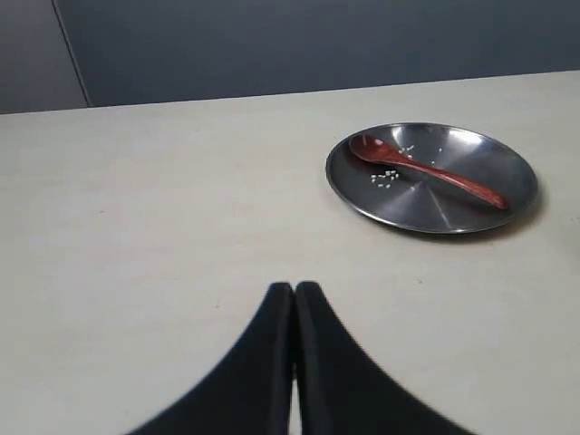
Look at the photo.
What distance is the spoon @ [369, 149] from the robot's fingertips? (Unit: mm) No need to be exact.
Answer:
400 millimetres.
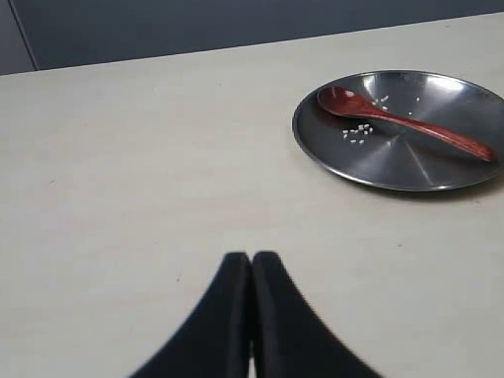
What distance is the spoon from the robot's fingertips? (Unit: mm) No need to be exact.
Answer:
403 millimetres.
